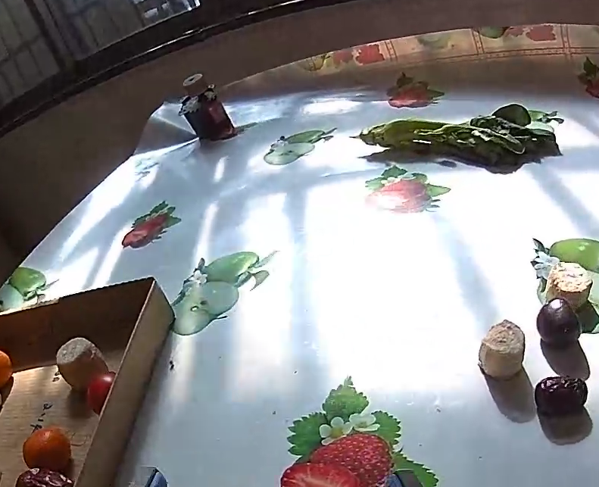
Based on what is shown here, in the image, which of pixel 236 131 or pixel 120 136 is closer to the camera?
pixel 236 131

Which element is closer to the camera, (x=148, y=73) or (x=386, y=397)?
(x=386, y=397)

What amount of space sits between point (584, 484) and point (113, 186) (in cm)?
61.5

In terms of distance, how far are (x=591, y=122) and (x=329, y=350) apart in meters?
0.394

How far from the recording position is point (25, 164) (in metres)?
1.622

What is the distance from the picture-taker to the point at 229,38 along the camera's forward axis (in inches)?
48.33

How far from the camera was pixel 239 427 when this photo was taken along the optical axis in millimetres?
234

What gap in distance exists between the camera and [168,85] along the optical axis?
4.421 feet

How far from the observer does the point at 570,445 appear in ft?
0.564

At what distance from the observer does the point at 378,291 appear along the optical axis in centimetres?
29.3

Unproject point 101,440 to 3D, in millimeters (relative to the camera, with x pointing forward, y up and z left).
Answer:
(216, -102, 107)

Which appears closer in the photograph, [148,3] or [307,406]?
[307,406]

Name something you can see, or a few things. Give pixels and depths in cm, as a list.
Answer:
- dark round plum (557, 322): 21.1 cm
- dark date (559, 394): 18.4 cm

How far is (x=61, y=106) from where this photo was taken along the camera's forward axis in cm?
144.6

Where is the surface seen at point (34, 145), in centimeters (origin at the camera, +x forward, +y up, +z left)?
(156.4, 43.3, 99.3)

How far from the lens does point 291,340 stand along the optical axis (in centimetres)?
27.8

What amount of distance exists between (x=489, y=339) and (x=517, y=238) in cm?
11.7

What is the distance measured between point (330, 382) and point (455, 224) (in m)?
0.159
